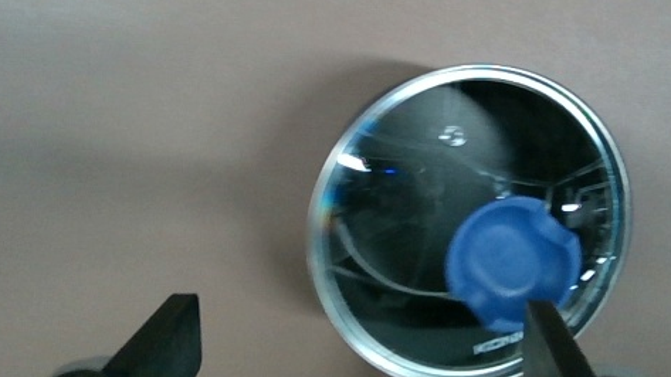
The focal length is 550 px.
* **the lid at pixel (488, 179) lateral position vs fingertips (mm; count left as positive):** -67
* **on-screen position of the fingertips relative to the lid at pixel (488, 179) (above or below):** below
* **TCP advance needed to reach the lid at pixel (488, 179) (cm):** 18.0
